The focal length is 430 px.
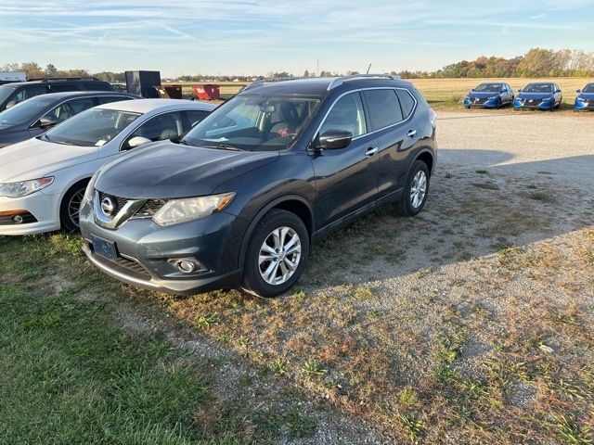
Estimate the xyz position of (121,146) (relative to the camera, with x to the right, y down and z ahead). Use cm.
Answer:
(-217, -94, 534)

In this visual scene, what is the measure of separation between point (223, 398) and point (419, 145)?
408 centimetres

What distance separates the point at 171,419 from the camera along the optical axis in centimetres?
238

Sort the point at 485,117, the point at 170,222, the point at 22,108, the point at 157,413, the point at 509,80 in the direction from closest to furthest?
the point at 157,413 < the point at 170,222 < the point at 22,108 < the point at 485,117 < the point at 509,80

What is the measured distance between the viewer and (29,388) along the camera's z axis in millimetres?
2529

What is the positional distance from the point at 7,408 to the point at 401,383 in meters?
2.26

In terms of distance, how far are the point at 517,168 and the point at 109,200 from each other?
8.24m

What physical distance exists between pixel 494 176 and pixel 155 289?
6.98 m

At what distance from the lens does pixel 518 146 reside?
11945mm

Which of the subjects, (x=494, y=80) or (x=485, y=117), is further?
(x=494, y=80)

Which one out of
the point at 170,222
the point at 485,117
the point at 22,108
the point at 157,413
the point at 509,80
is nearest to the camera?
the point at 157,413

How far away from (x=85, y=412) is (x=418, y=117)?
4.80 metres

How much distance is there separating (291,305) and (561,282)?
2.53 metres

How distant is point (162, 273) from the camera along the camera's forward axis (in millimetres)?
3197

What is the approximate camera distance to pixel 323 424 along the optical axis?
2398 millimetres

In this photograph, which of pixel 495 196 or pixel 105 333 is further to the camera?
pixel 495 196

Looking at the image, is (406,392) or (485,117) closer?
(406,392)

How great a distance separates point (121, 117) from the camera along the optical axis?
5785 millimetres

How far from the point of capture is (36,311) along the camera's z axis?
3.44m

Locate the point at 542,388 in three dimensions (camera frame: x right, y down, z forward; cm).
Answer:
(150, 102, 264)

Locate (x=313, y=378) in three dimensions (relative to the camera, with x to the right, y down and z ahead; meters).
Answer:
(0.10, 0.98, 2.73)

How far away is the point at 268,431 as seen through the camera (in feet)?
7.68

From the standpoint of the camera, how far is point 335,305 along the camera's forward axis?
3.59 m
